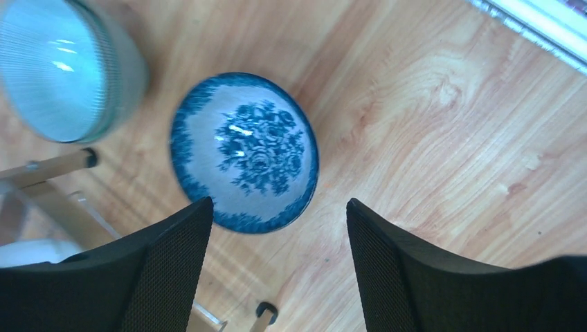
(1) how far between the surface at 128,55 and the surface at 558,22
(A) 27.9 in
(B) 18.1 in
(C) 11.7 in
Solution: C
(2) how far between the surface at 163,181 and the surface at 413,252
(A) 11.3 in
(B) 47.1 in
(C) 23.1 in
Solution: A
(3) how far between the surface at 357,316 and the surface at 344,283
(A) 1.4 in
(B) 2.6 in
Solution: A
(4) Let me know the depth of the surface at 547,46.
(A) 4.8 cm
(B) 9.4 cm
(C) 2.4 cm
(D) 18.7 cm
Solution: D
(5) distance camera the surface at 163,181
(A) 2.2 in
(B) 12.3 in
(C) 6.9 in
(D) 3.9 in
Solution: B
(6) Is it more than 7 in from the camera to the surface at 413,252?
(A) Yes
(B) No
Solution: B
